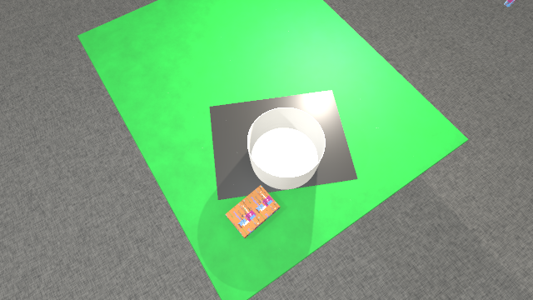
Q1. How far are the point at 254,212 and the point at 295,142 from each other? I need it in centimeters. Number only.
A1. 26.9

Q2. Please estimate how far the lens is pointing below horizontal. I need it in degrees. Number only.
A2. 65

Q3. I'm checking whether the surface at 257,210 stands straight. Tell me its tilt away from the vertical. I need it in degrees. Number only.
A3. 90

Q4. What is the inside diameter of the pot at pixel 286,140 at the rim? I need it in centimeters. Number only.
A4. 22.0

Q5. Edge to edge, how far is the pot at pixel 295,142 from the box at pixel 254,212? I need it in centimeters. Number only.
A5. 1.5

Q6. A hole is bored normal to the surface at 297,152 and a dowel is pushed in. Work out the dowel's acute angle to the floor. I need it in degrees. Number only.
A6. 90

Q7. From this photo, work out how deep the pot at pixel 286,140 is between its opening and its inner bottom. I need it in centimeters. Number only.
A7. 11.8

